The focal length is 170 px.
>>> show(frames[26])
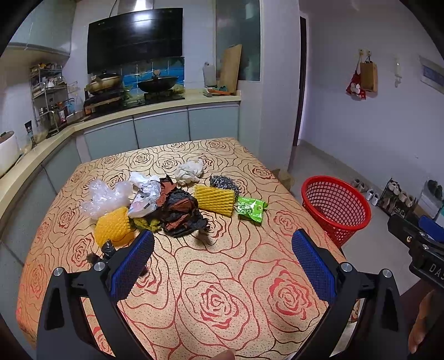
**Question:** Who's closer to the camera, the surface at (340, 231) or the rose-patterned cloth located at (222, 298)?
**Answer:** The rose-patterned cloth located at (222, 298).

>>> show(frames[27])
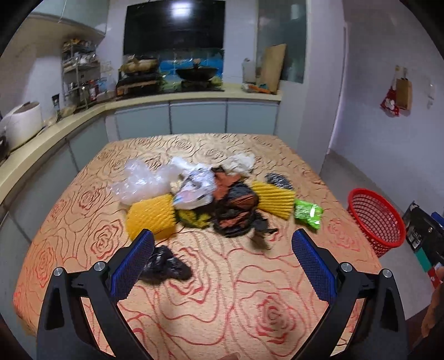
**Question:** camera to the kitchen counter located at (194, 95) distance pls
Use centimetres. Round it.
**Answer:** ~94 centimetres.

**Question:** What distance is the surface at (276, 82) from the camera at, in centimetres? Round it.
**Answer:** ~100 centimetres.

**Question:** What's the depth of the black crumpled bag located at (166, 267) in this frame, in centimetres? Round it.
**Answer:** ~18 centimetres.

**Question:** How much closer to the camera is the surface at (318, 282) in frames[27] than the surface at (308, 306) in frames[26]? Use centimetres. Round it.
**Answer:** 10 centimetres.

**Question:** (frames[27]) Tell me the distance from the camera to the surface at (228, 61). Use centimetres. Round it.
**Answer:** ~128 centimetres.

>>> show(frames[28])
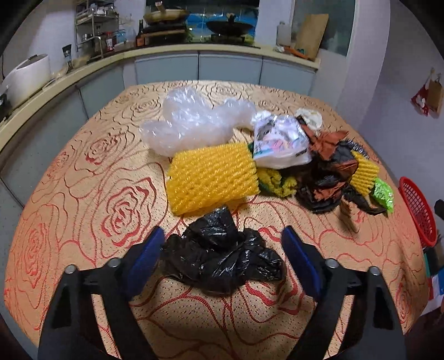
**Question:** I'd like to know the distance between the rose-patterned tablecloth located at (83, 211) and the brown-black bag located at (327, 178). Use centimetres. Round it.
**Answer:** ~26 centimetres.

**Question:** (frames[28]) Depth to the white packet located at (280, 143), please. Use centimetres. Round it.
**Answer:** ~14 centimetres.

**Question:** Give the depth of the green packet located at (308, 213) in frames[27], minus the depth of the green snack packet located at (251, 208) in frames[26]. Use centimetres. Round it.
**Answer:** -5 centimetres.

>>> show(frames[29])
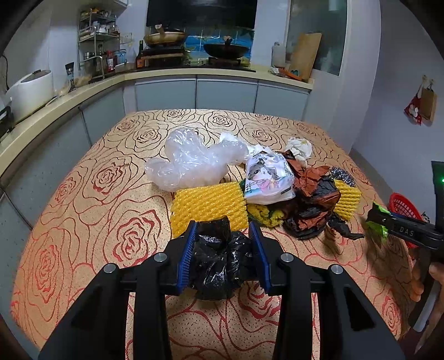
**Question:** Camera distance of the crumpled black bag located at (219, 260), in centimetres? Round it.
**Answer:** ~9 centimetres.

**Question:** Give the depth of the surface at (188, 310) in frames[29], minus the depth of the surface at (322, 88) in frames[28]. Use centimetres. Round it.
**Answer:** -69 centimetres.

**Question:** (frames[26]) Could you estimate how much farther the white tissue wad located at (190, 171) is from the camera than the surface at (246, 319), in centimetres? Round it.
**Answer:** ~23 centimetres.

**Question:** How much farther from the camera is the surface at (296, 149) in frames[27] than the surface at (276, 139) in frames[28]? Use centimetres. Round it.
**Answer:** 86 centimetres.

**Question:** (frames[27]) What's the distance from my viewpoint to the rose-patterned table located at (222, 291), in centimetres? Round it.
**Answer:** ~17 centimetres.

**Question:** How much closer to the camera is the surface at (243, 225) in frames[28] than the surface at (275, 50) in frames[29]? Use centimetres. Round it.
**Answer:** 95 centimetres.

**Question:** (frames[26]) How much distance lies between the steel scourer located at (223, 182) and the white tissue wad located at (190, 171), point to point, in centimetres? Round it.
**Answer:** ~9 centimetres.

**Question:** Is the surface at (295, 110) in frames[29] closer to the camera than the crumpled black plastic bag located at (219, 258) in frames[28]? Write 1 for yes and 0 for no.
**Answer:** 0

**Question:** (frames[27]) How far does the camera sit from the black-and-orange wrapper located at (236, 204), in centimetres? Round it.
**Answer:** ~23 centimetres.

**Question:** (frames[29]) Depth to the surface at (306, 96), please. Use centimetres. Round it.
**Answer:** ~94 centimetres.

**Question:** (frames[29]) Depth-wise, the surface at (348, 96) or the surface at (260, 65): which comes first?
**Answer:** The surface at (348, 96).

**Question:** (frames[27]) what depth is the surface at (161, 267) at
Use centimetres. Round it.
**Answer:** ~17 centimetres.

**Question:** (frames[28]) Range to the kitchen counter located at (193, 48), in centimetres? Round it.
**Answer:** ~69 centimetres.

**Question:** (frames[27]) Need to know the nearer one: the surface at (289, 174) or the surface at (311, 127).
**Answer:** The surface at (289, 174).

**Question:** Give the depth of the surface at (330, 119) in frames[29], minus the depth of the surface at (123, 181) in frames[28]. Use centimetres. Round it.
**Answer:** 63 centimetres.

